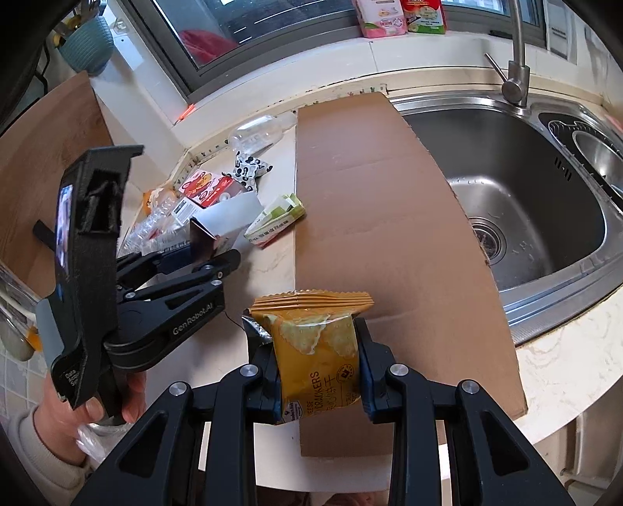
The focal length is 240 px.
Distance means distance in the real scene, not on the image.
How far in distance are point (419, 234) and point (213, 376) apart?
23.0 cm

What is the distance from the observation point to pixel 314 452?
0.138m

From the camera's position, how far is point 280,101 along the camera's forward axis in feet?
1.311

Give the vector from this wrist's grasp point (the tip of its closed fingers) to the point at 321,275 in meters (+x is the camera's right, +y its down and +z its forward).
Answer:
(0.000, -0.028, 0.079)

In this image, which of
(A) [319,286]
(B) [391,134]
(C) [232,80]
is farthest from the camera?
(C) [232,80]

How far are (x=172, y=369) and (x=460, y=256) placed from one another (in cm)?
31.0

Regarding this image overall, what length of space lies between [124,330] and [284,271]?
6.29 inches

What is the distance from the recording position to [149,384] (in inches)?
8.42

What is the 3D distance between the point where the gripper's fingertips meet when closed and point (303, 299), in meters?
0.030

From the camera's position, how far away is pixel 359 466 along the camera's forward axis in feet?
0.414

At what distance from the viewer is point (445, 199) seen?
0.207m

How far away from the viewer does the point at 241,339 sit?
209mm

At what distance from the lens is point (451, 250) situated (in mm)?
181

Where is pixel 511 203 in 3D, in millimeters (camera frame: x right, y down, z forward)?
(418, -135, 396)

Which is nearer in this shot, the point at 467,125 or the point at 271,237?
the point at 271,237

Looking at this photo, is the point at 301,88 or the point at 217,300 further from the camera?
the point at 301,88

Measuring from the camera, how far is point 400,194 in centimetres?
22.7

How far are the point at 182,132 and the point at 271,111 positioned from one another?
20.8cm

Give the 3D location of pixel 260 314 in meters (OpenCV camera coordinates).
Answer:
(-0.025, 0.021, 0.098)

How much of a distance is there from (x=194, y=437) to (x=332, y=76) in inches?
20.70

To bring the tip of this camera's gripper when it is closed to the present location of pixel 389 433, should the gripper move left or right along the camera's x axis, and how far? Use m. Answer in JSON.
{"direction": "right", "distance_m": 0.045}

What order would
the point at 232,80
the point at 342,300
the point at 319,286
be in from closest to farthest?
the point at 342,300, the point at 319,286, the point at 232,80

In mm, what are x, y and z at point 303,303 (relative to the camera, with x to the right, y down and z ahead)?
(-8, 17, 106)

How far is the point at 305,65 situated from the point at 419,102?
22.3cm

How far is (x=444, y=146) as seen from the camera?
1.263 feet

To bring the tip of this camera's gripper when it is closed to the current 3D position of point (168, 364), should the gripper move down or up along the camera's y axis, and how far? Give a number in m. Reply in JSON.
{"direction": "down", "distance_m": 0.077}
